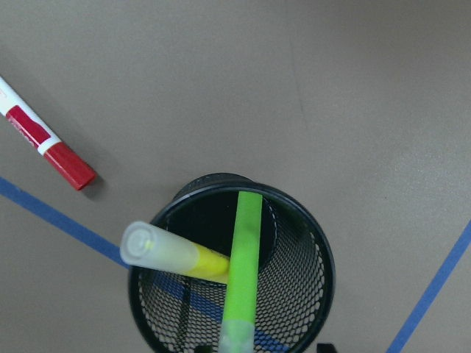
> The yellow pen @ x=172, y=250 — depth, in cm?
About 13.6 centimetres
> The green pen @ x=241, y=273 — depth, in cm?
About 16.0 centimetres
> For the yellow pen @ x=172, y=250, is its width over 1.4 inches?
No
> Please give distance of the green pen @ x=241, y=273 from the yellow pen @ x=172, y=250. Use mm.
About 41 millimetres
